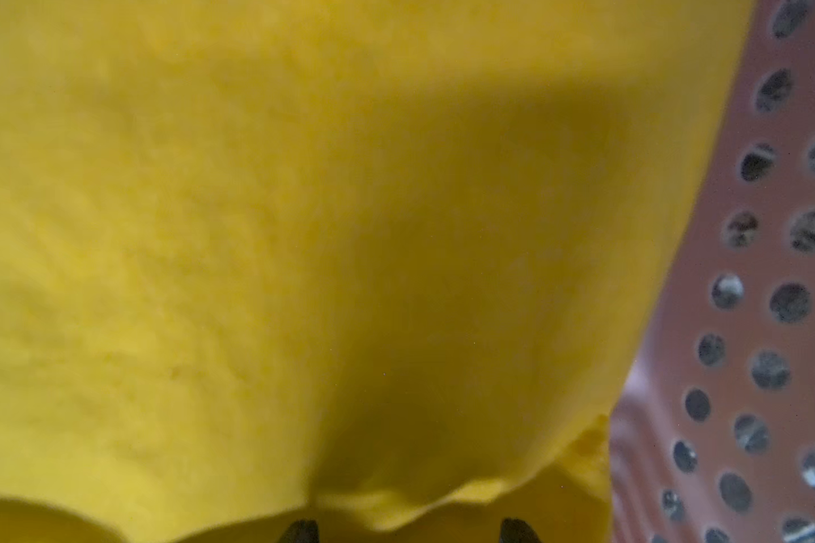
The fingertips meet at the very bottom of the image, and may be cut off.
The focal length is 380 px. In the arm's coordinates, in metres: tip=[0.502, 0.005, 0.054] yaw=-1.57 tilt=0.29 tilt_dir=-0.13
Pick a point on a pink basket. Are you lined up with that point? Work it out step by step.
Pink basket: pixel (781, 441)
Where the gripper would land: (405, 520)
Offset right in the image ≈ 0.081 m
Offset up in the image ≈ 0.027 m
Image right, in the arm's axes = (cos(yaw), sin(yaw)) = (cos(-1.57), sin(-1.57)) = (0.001, -1.000)
Image up, in the arm's axes = (-sin(yaw), cos(yaw)) = (1.000, 0.001)
Move = offset right · image right + offset up · image up = 0.081 · (0.001, -1.000) + 0.027 · (1.000, 0.001) = (0.027, -0.081) m
New position = tip + move = (0.502, 0.005) + (0.027, -0.081) = (0.529, -0.076) m
Distance to move = √(0.027² + (-0.081)²) = 0.085 m
Lined up (within 0.02 m)? 0.085 ≥ 0.02, so no
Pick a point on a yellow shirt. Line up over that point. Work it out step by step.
Yellow shirt: pixel (180, 242)
Where the gripper would land: (405, 520)
Offset right in the image ≈ -0.041 m
Offset up in the image ≈ 0.066 m
Image right, in the arm's axes = (cos(yaw), sin(yaw)) = (cos(-1.57), sin(-1.57)) = (0.001, -1.000)
Image up, in the arm's axes = (-sin(yaw), cos(yaw)) = (1.000, 0.001)
Move = offset right · image right + offset up · image up = -0.041 · (0.001, -1.000) + 0.066 · (1.000, 0.001) = (0.066, 0.041) m
New position = tip + move = (0.502, 0.005) + (0.066, 0.041) = (0.568, 0.046) m
Distance to move = √(0.066² + 0.041²) = 0.078 m
Lined up already (within 0.02 m)? 0.078 ≥ 0.02, so no
